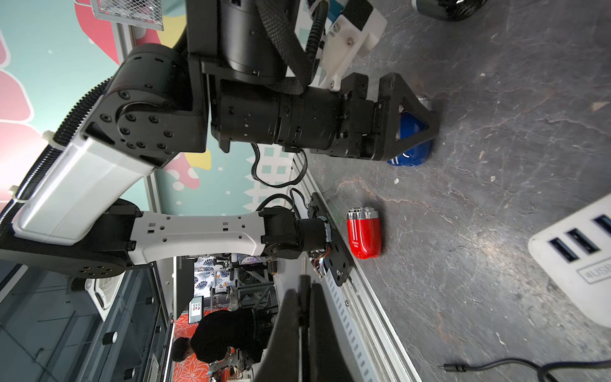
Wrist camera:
nearest pick (pixel (81, 159), pixel (154, 101)) = pixel (154, 101)
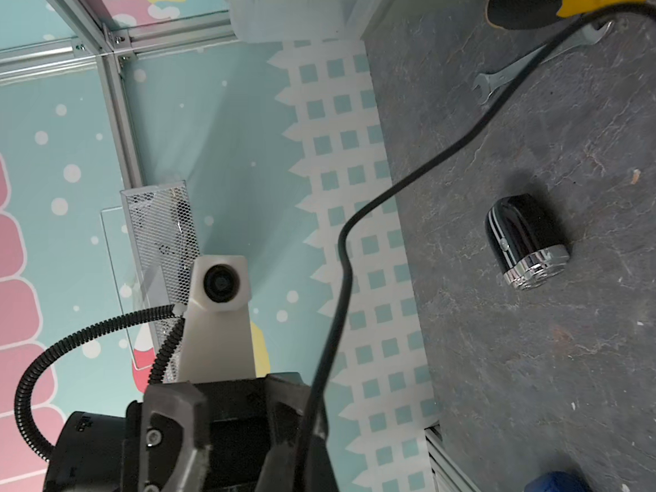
nearest pick (pixel (26, 103), pixel (637, 268)) = pixel (637, 268)
